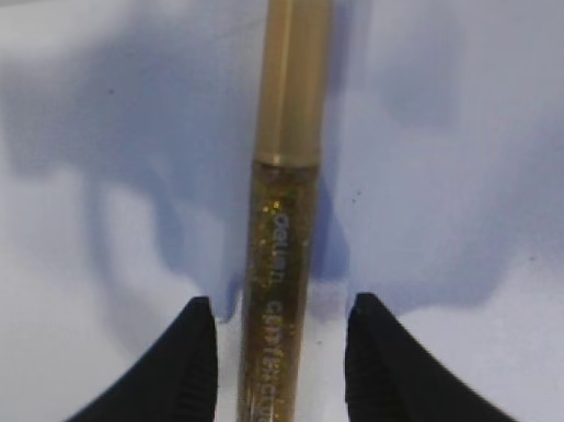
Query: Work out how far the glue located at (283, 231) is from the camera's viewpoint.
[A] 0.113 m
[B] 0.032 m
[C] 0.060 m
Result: A
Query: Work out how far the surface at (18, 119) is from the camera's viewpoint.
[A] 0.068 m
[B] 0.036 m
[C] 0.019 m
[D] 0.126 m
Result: D
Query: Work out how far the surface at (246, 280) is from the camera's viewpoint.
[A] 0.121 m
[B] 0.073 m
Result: A
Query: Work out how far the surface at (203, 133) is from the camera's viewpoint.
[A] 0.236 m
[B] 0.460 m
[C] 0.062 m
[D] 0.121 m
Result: D
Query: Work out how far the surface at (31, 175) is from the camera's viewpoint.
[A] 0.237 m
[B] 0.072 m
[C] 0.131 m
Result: C
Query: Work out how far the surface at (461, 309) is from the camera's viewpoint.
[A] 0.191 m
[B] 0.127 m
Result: B
